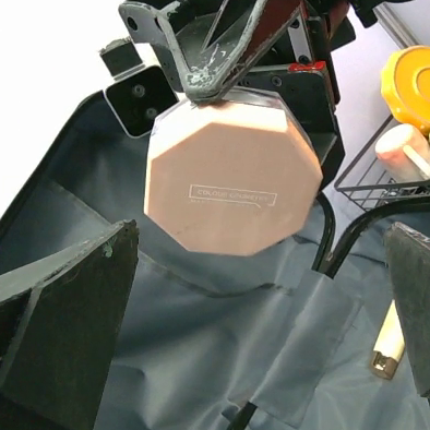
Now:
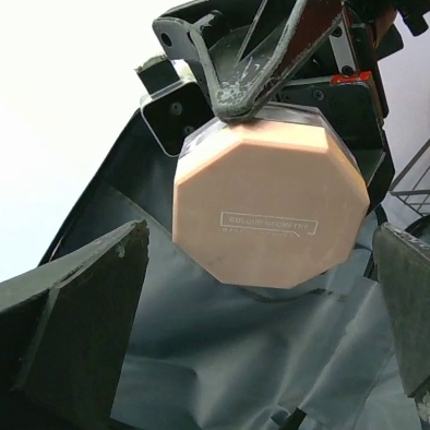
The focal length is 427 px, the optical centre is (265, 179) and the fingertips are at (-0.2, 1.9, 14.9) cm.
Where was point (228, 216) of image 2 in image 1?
[196, 189]
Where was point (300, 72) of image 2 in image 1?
[262, 60]
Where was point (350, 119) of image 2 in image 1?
[305, 104]
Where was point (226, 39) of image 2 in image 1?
[191, 26]
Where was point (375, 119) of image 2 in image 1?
[328, 105]
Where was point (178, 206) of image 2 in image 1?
[150, 180]
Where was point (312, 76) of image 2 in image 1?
[272, 64]
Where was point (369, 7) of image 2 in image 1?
[324, 0]
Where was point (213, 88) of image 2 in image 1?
[182, 72]
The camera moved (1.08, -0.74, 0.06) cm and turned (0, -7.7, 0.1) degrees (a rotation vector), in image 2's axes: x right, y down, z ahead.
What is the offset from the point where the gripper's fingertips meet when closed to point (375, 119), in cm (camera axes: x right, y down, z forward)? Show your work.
Match in image 1: (328, 105)
Lens distortion: small
With the camera's turn undone = (328, 105) rotated by (0, 7.7, -0.1) degrees = (388, 103)
Disparity in y = 103 − 119 = -16 px
Pixels from centre = 103 − 179 = -76 px
Depth = (focal length × move down − pixels from centre × move ahead) ÷ disparity = (427 × (-0.74) − (-76) × 0.06) ÷ (-16) = (-315.98 − (-4.56)) ÷ (-16) = -311.42 ÷ (-16) = 19.5 cm
Right of the camera = (x − centre x) × depth ÷ focal length = (375 − 265) × 19.5 ÷ 427 = 5.0 cm
Down from the camera = (y − centre y) × depth ÷ focal length = (119 − 179) × 19.5 ÷ 427 = -2.7 cm
Offset = (right, down, depth) − fingertips = (5.0, -2.7, 19.5) − (-0.2, 1.9, 14.9) = (5.2, -4.6, 4.6) cm
Would closing now pinch that exact spot? no
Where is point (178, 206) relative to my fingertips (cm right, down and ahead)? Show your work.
Match in image 1: (150, 180)
Lens distortion: small
With the camera's turn undone = (150, 180) rotated by (0, 7.7, -0.1) degrees = (210, 180)
Disparity in x = 210 − 178 = 32 px
Pixels from centre = 210 − 265 = -55 px
Depth = (focal length × move right − pixels from centre × move ahead) ÷ disparity = (427 × 1.08 − (-55) × 0.06) ÷ 32 = (461.16 − (-3.3)) ÷ 32 = 464.46 ÷ 32 = 14.5 cm
Right of the camera = (x − centre x) × depth ÷ focal length = (178 − 265) × 14.5 ÷ 427 = -3.0 cm
Down from the camera = (y − centre y) × depth ÷ focal length = (206 − 179) × 14.5 ÷ 427 = 0.9 cm
Offset = (right, down, depth) − fingertips = (-3.0, 0.9, 14.5) − (-0.2, 1.9, 14.9) = (-2.8, -1.0, -0.4) cm
Would closing now pinch that exact spot? maybe
